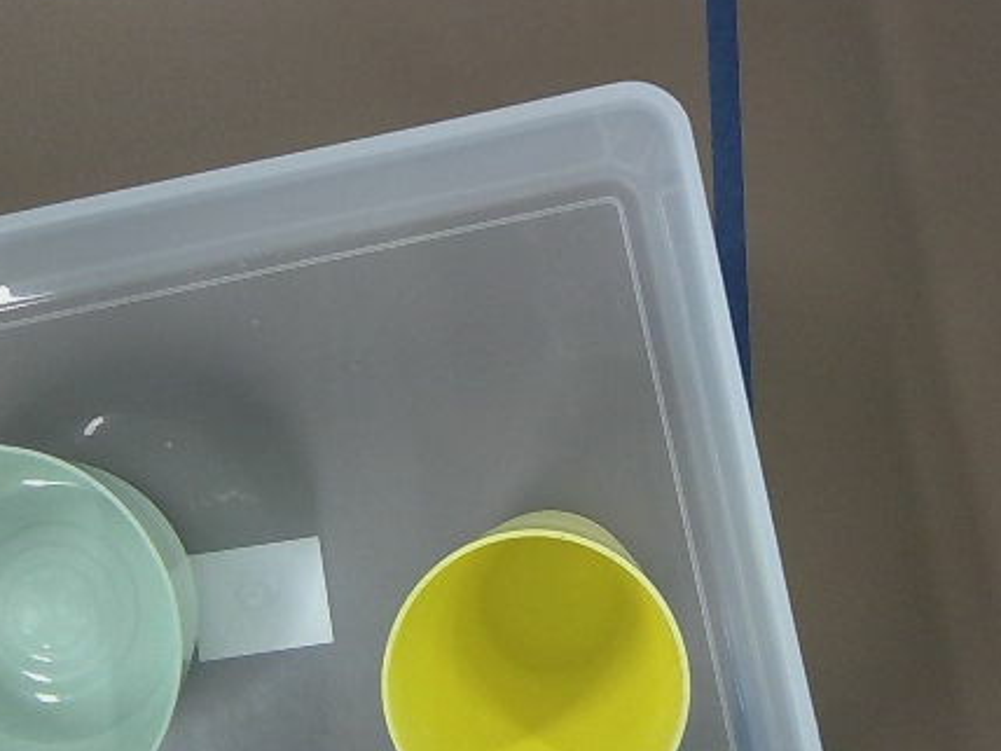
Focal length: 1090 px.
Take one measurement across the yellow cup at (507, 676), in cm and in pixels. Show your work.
Real span ≈ 8.2 cm
Edge pixels: (382, 676), (691, 676)
Span in pixels = 691 − 382 = 309 px
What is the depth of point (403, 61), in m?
0.363
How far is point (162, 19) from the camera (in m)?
0.365
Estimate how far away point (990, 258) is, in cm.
35.6
